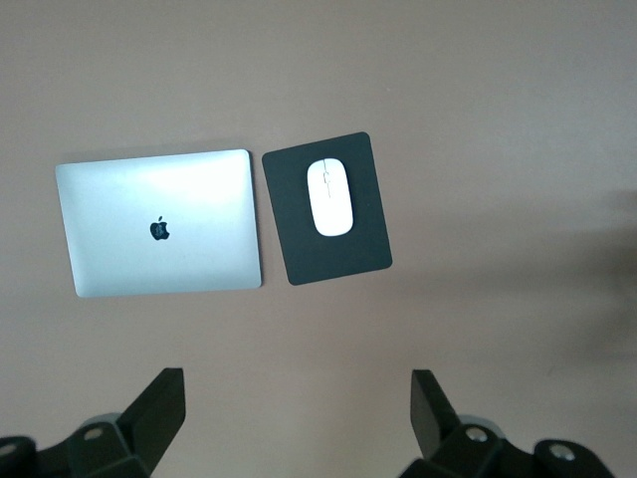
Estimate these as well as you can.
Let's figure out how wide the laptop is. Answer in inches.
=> 8.3 inches
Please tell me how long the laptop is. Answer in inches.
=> 12.0 inches
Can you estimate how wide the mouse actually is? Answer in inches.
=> 2.3 inches
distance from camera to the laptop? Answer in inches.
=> 23.3 inches
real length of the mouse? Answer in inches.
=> 4.4 inches
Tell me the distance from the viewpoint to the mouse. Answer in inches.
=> 22.2 inches
